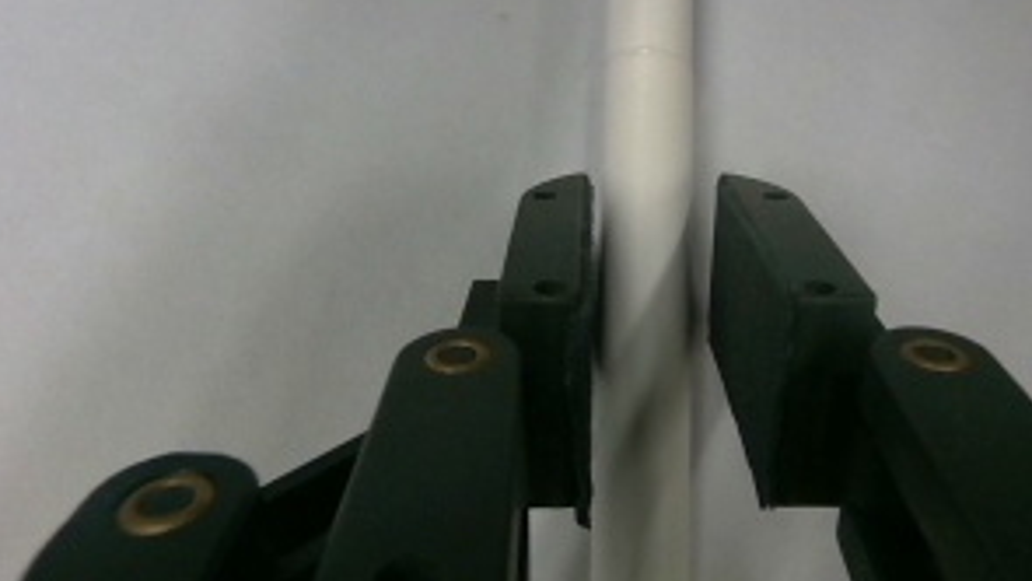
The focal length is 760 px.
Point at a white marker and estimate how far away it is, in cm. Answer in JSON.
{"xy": [641, 467], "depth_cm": 9.1}
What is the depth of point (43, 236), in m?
0.111
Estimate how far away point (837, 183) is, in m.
0.114
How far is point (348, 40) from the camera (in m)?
0.117
